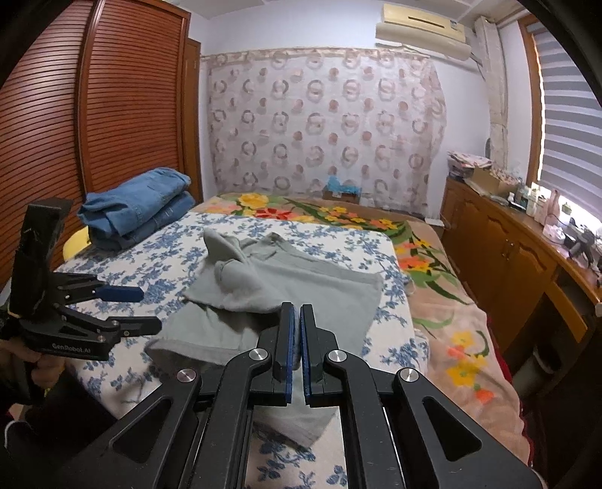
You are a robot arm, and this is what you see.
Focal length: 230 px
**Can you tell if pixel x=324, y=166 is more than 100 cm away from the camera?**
yes

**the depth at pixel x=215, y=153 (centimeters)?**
approximately 219.7 cm

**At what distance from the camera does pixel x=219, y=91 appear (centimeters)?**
approximately 185.8 cm

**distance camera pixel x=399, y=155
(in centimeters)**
approximately 180.1 cm

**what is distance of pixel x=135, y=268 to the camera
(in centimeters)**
approximately 34.4 cm

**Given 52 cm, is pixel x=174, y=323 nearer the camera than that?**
yes

